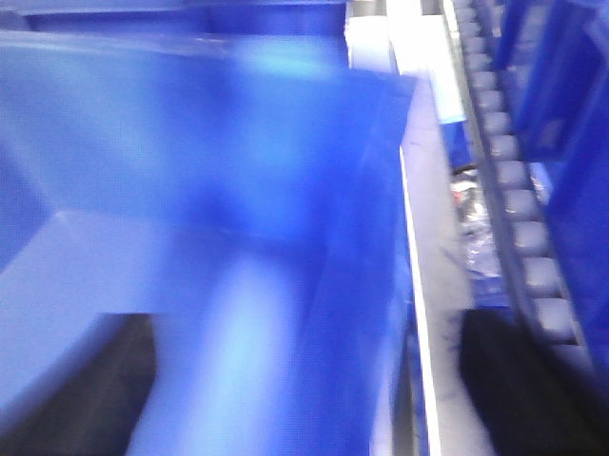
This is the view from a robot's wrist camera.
farther one between the surface at (467, 333) and the surface at (567, 87): The surface at (567, 87).
the surface at (467, 333) → the surface at (274, 401) length: 9 inches.
the surface at (501, 163) depth value: 18 inches.
